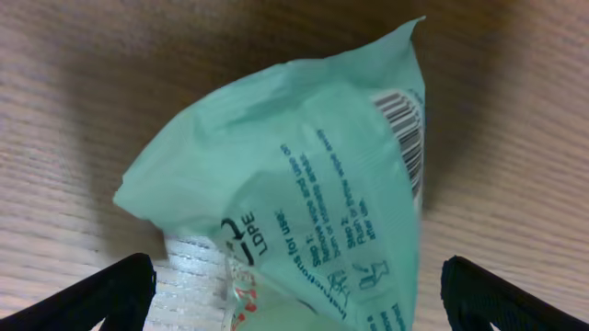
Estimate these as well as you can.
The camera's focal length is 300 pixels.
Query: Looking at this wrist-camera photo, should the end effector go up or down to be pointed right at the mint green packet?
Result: Up.
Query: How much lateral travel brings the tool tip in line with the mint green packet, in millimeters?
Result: 2 mm to the left.
